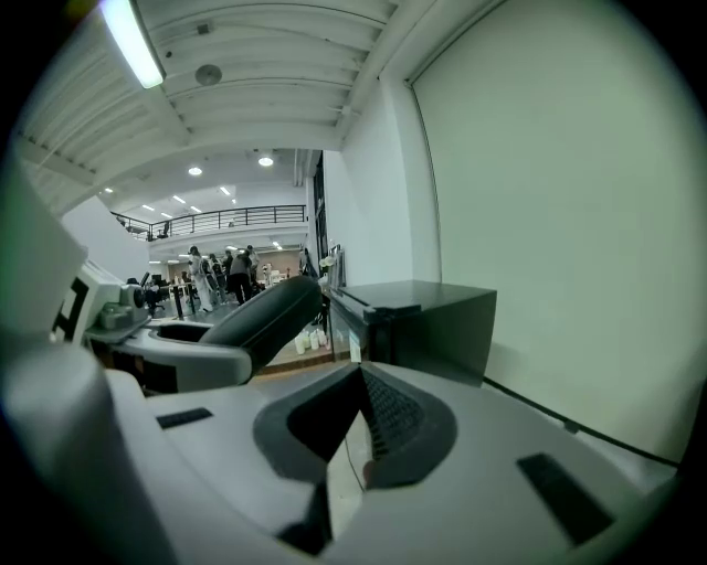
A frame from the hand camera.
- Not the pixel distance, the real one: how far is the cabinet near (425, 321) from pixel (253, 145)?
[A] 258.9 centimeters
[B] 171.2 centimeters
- [A] 258.9 centimeters
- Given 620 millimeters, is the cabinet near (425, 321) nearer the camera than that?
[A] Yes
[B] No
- [A] Yes
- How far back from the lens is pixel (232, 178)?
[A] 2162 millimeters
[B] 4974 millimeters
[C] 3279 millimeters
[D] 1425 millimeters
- [B] 4974 millimeters
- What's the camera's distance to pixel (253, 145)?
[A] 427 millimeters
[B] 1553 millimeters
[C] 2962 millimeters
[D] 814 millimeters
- [B] 1553 millimeters
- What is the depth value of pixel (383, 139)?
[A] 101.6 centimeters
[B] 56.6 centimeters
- [A] 101.6 centimeters
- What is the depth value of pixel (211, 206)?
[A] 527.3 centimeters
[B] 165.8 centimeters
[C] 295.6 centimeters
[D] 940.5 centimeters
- [A] 527.3 centimeters
